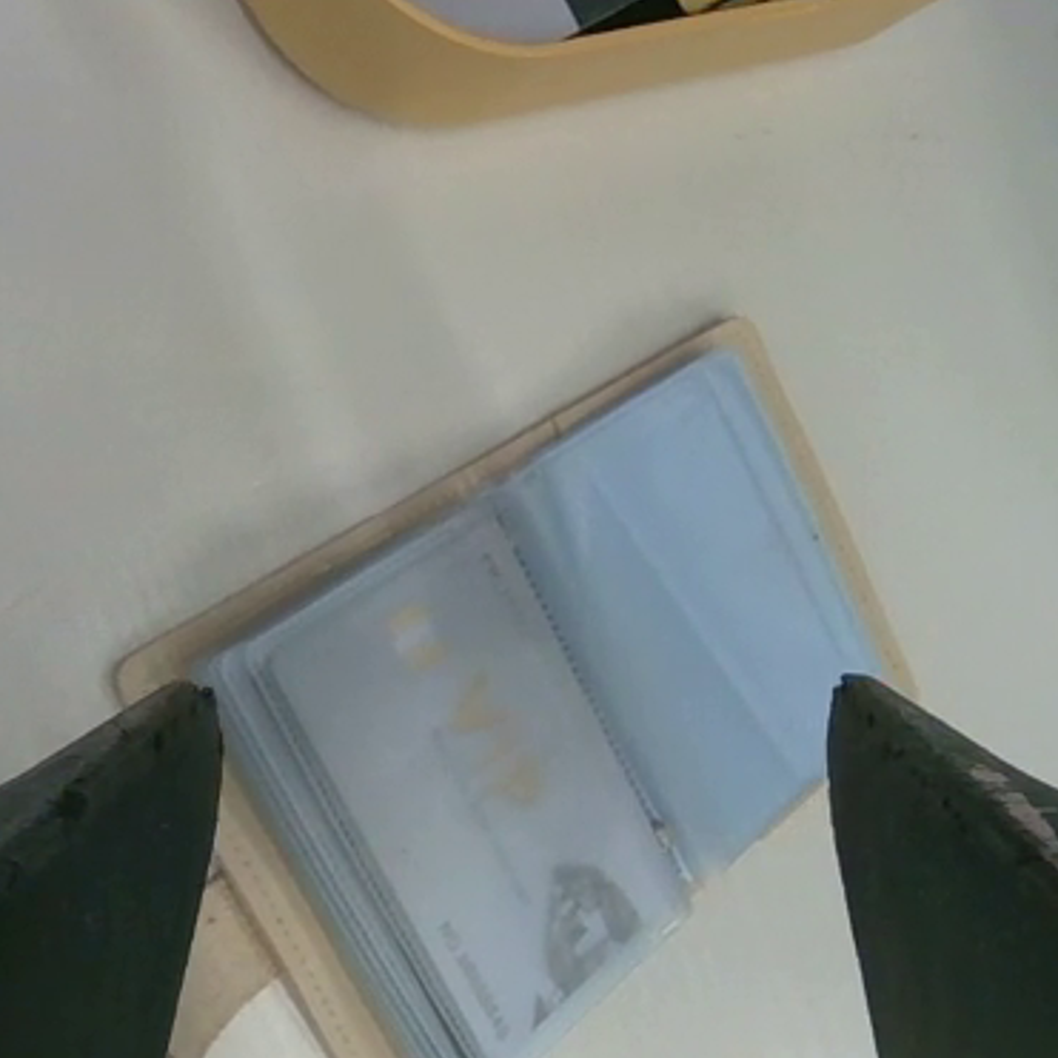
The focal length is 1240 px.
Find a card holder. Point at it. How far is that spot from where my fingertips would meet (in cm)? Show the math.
Where the fingertips would meet: at (519, 708), depth ≈ 14.9 cm
Card holder: at (637, 543), depth ≈ 25.6 cm
Forward = object depth − fingertip depth = 25.6 − 14.9 = 10.7 cm
Right of the fingertips ≈ 2.3 cm
Down from the fingertips ≈ -2.1 cm
Total distance = √(forward² + right² + down²) = √(10.7² + 2.3² + (-2.1)²) = 11.1 cm
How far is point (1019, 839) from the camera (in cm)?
9.3
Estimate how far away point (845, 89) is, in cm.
31.1
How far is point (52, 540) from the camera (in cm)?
20.8
